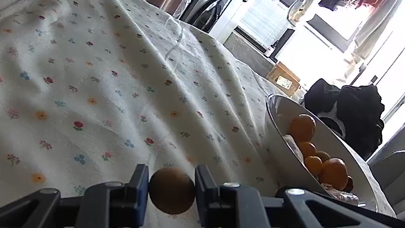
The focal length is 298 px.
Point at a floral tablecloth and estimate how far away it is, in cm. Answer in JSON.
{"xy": [25, 89], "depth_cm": 18.0}
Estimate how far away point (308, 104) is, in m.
1.247
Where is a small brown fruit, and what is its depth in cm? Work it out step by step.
Position in the image: (171, 191)
Endpoints: (171, 167), (171, 215)
Size in pixels = 215 - 167 = 48 px
Actual size ≈ 2.3 cm
Distance = focal length × actual size / size in pixels = 298 × 2.3 / 48 = 14.3 cm
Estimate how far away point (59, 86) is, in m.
0.208
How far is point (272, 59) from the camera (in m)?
2.702
